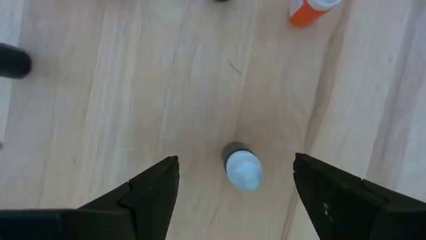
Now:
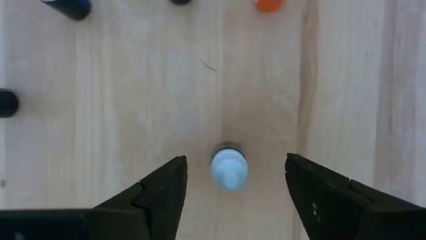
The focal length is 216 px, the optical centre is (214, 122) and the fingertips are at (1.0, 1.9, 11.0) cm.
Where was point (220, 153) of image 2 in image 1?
[237, 153]
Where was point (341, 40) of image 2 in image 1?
[358, 68]
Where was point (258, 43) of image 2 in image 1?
[284, 55]
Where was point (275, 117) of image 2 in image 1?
[287, 125]
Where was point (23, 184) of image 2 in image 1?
[23, 150]
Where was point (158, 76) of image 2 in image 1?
[183, 67]
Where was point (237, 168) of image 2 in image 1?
[256, 170]
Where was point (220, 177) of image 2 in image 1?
[240, 178]
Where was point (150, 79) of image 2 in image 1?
[174, 68]
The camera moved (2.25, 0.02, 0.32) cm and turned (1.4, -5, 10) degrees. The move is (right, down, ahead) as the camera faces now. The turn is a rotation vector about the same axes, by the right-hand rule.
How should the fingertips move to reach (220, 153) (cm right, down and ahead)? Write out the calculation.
Same point in image 1: (237, 153)
Lens distortion: small
Corrected for the turn = (237, 153) rotated by (-1.4, 5, -10) degrees = (262, 153)
Disparity in x = 262 − 220 = 42 px
Pixels from centre = 262 − 214 = 48 px
Depth = (focal length × move right − pixels from centre × move ahead) / disparity = (216 × 2.25 − 48 × 0.32) / 42 = (486 − 15.36) / 42 = 470.64 / 42 = 11.2 cm
Right of the camera = (x − centre x) × depth / focal length = (220 − 214) × 11.2 / 216 = 0.3 cm
Down from the camera = (y − centre y) × depth / focal length = (153 − 122) × 11.2 / 216 = 1.6 cm
Offset = (right, down, depth) − fingertips = (0.3, 1.6, 11.2) − (1.0, 1.9, 11.0) = (-0.7, -0.3, 0.2) cm
Between the fingers? yes
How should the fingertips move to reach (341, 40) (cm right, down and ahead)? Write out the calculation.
Same point in image 1: (358, 68)
Lens distortion: small
Corrected for the turn = (358, 68) rotated by (-1.4, 5, -10) degrees = (374, 43)
Disparity in x = 374 − 341 = 33 px
Pixels from centre = 374 − 214 = 160 px
Depth = (focal length × move right − pixels from centre × move ahead) / disparity = (216 × 2.25 − 160 × 0.32) / 33 = (486 − 51.2) / 33 = 434.8 / 33 = 13.2 cm
Right of the camera = (x − centre x) × depth / focal length = (341 − 214) × 13.2 / 216 = 7.8 cm
Down from the camera = (y − centre y) × depth / focal length = (40 − 122) × 13.2 / 216 = -5.0 cm
Offset = (right, down, depth) − fingertips = (7.8, -5.0, 13.2) − (1.0, 1.9, 11.0) = (6.8, -6.9, 2.2) cm
Between the fingers? no
